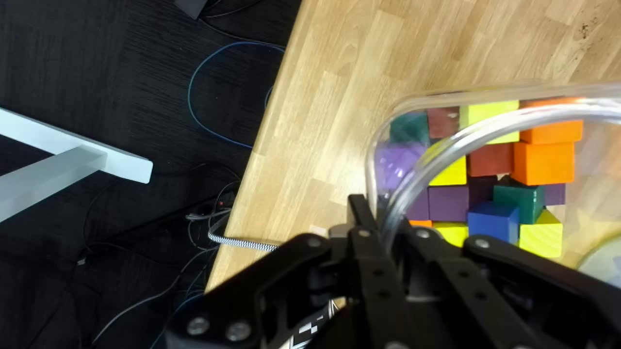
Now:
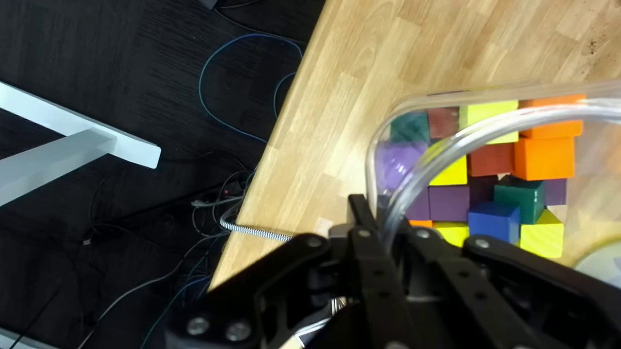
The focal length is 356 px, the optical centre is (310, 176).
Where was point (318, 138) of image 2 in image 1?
[304, 142]
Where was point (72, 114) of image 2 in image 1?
[60, 132]
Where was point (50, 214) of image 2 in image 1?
[43, 236]
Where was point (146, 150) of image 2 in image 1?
[138, 164]
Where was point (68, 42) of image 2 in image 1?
[53, 60]
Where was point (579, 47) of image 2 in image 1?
[570, 32]
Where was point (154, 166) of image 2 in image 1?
[147, 180]
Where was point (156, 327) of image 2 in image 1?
[157, 344]
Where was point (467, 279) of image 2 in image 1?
on the gripper
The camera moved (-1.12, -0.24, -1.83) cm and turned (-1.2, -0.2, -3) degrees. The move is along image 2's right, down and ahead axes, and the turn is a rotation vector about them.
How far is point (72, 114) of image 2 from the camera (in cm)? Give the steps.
Match in image 1: (60, 132)
Lens distortion: small
Corrected for the turn = (60, 132) rotated by (1.2, 0.2, 3) degrees = (64, 112)
Shift in x = 64 - 72 = -8 px, too small to triangulate
Estimated depth ≈ 113.4 cm
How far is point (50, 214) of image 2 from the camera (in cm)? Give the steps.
Match in image 1: (43, 236)
Lens distortion: small
Corrected for the turn = (43, 236) rotated by (1.2, 0.2, 3) degrees = (43, 214)
Shift in x = 43 - 50 = -7 px, too small to triangulate
Estimated depth ≈ 127.9 cm
